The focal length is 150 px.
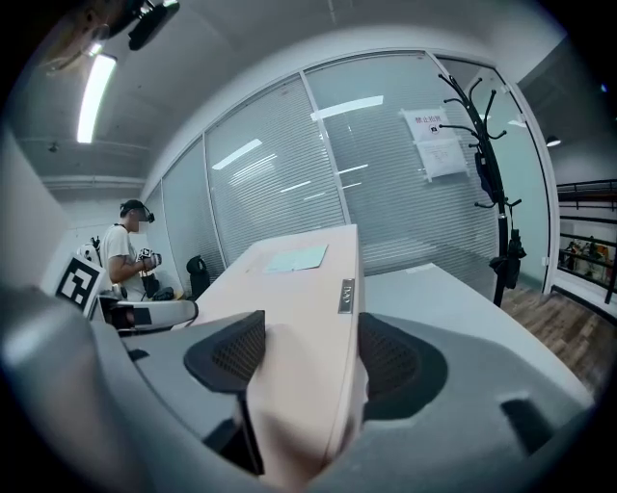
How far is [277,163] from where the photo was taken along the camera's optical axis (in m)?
0.901

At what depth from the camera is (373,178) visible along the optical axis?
748mm

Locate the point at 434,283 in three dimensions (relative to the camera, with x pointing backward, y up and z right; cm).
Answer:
(-50.2, -18.4, 54.7)

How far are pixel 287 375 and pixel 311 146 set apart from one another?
3.334 feet

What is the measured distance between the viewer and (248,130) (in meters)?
0.928

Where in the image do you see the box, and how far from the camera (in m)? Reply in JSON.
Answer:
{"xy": [300, 288], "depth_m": 0.120}

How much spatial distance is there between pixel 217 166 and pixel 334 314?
1448 mm

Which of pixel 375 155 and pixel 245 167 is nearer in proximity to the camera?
pixel 375 155

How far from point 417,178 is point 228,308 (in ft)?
3.207

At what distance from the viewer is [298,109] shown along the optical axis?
79.9 centimetres

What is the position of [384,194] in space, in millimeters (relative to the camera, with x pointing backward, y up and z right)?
(-744, 270, 425)

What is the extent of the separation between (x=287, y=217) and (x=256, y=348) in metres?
0.894

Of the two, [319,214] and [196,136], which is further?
[196,136]

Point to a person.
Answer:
[120, 251]

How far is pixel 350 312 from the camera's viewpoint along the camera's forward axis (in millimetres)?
95

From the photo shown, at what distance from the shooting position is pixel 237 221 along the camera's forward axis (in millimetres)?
1060

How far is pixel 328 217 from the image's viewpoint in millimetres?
862

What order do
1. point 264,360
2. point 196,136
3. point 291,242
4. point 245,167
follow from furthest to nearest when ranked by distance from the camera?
point 196,136, point 245,167, point 291,242, point 264,360

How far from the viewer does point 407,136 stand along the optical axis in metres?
0.637
